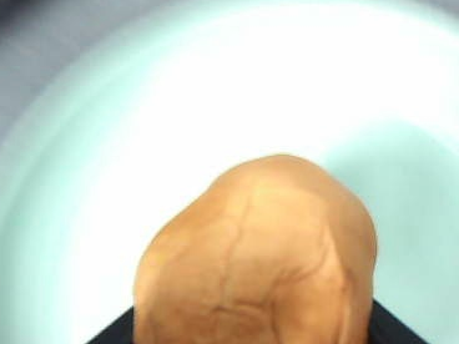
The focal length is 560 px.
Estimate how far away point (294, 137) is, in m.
0.193
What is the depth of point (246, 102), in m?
0.198
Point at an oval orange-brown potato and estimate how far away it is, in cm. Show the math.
Location: (255, 282)
Opposite edges: (135, 318), (367, 323)
Size in the image = sqrt((367 - 135)^2 + (323 - 318)^2) = 232 px
Real size: about 4.0 cm
Distance from the camera = focal length * real size / size in the image = 560 * 4.0 / 232 = 9.7 cm
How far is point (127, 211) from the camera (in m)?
0.200
